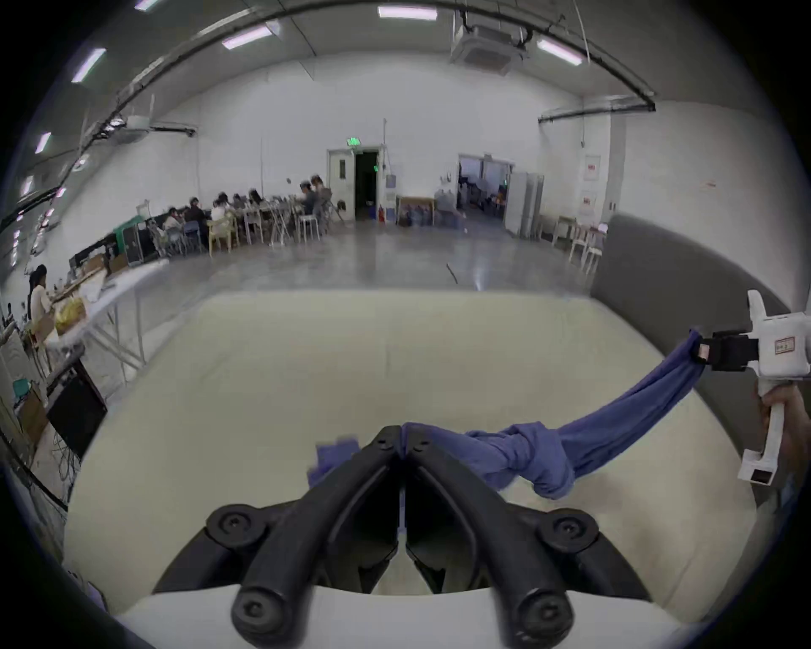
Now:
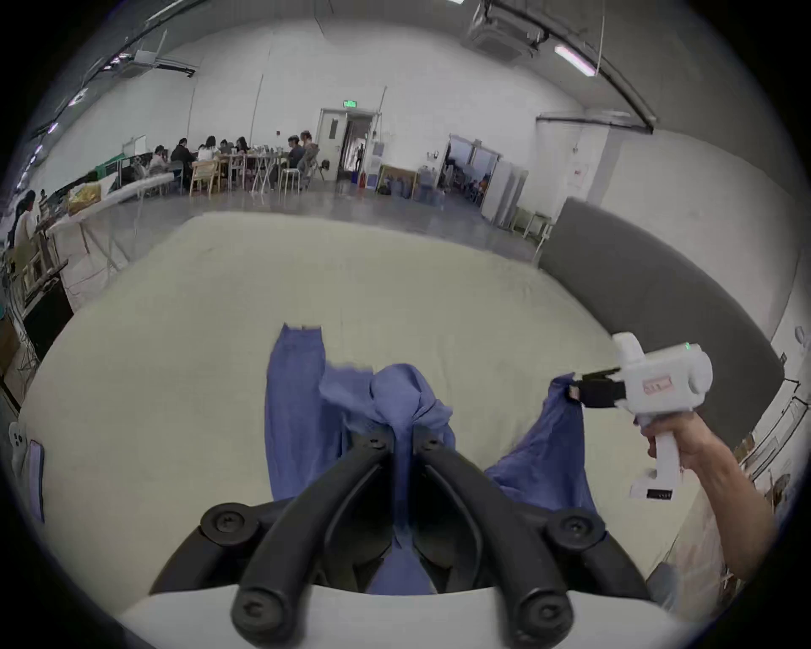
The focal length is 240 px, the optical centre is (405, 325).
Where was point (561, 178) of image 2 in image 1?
[577, 176]
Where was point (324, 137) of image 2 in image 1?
[335, 179]
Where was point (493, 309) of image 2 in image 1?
[565, 399]
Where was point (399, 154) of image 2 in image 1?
[412, 183]
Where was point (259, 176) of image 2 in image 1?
[276, 227]
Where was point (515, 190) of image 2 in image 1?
[534, 198]
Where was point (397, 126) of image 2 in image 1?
[405, 156]
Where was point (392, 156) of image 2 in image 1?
[406, 186]
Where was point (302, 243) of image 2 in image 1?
[322, 340]
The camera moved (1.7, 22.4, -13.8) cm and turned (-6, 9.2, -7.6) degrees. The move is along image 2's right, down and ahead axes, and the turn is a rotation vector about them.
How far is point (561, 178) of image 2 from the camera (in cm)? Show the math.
Match in image 1: (577, 176)
Lens distortion: too large to triangulate
Depth by eye ≈ 612.6 cm
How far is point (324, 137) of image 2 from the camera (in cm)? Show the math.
Match in image 1: (335, 179)
Lens distortion: too large to triangulate
Depth by eye ≈ 494.8 cm
